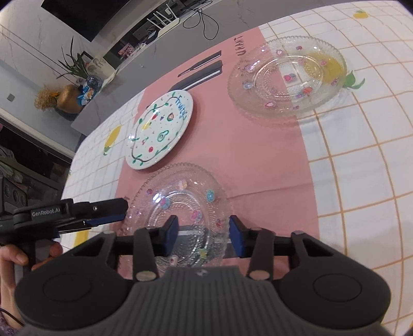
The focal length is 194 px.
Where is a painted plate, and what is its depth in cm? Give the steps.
Pixel: (160, 129)
Endpoints: (130, 167), (186, 91)
Span in the image = sqrt((186 - 130)^2 + (167 - 91)^2) = 94 px
True span: about 14.3 cm
Distance = focal length * true span / span in the image = 194 * 14.3 / 94 = 29.5 cm
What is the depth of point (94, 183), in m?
0.38
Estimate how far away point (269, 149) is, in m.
0.17
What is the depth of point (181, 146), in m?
0.25
